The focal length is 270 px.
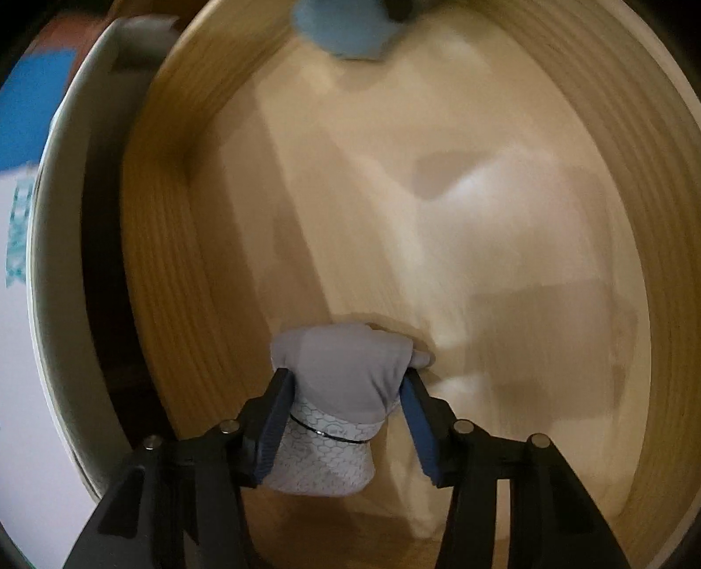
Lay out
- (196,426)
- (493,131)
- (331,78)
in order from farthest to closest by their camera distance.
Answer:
(196,426) > (331,78) > (493,131)

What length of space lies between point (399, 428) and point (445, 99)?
15.2 cm

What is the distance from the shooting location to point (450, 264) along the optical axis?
99 mm

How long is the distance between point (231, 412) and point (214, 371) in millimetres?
34

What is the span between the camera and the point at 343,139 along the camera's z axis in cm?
11.5

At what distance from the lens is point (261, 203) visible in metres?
0.147

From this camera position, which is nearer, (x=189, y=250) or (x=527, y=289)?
(x=527, y=289)

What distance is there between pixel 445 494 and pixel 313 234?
15.5cm

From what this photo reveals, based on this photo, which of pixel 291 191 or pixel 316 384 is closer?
pixel 316 384

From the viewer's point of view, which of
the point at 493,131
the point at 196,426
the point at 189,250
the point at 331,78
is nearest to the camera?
the point at 493,131

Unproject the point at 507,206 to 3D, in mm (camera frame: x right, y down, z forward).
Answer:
(57, -29, 85)

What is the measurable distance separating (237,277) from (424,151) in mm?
134

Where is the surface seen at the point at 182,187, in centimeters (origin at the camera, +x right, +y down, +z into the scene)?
(-14.7, -8.8, 19.5)

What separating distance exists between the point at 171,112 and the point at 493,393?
27.3 centimetres

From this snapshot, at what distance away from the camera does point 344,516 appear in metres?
0.150

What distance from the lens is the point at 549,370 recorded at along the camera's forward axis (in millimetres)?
80

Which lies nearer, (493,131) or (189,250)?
(493,131)

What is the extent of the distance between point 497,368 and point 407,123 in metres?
0.107

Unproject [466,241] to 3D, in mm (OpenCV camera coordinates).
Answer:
(43, -17, 94)

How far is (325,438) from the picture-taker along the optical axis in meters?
0.098

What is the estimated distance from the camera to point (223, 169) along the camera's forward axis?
0.534 ft

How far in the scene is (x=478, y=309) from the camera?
95 mm

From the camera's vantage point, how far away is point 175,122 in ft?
0.517
